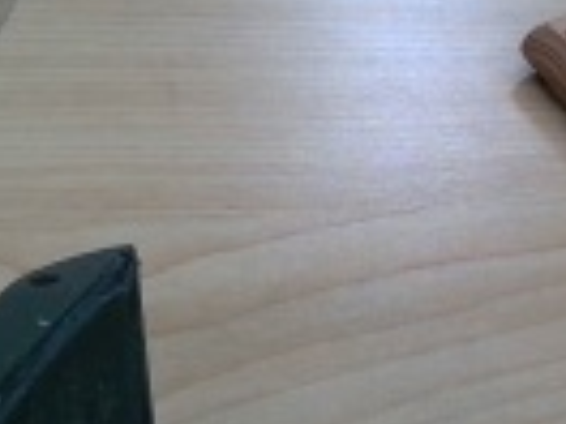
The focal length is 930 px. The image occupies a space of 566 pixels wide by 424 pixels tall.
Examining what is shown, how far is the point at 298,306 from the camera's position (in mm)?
152

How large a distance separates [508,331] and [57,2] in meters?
0.124

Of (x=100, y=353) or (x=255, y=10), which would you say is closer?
(x=100, y=353)

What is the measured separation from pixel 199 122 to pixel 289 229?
3.3 centimetres

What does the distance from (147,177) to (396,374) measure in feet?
0.197

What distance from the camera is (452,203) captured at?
170 millimetres

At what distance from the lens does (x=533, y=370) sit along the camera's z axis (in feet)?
0.468

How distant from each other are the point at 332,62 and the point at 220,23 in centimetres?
2.7

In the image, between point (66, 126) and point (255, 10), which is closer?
point (66, 126)

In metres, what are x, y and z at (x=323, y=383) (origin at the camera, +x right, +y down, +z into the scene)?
(0.006, 0.026, 0.141)

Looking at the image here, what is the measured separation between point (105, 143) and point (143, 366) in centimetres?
8.9

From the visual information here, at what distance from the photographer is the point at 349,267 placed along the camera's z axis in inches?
6.24

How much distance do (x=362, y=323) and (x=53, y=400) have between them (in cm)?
7.9

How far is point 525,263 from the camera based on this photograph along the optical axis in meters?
0.160

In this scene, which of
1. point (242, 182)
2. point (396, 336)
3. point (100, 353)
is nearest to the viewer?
point (100, 353)

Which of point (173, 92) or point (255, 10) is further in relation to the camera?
point (255, 10)

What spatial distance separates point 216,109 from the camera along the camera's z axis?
188 millimetres

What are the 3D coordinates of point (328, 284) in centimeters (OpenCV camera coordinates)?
(0.8, 1.2, 15.5)

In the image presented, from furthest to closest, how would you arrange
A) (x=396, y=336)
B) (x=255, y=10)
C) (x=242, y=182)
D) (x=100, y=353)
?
(x=255, y=10) → (x=242, y=182) → (x=396, y=336) → (x=100, y=353)

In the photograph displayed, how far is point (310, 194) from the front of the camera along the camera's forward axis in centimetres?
17.1

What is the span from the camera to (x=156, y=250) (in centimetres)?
16.0

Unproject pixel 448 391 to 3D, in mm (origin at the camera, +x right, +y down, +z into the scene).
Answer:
(25, 28, 140)

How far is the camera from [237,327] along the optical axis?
0.148 m
